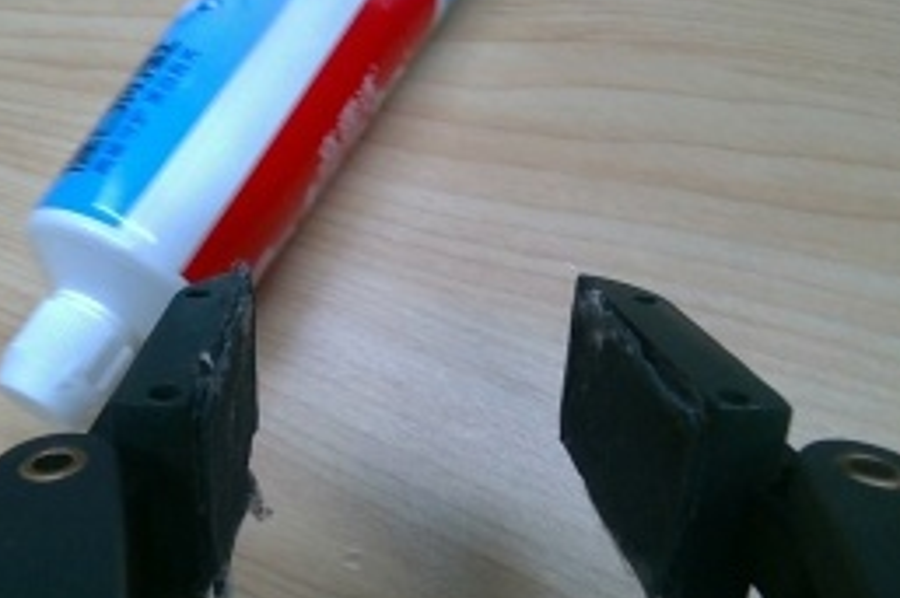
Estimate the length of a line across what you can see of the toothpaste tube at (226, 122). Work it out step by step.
Physical size ≈ 3.8 cm
Opposite edges: (145, 63), (318, 189)
Size in pixels = √((318 - 145)² + (189 - 63)²) = 214 px
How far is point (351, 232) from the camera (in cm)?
16.0
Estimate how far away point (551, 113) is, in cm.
17.5
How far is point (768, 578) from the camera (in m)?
0.071
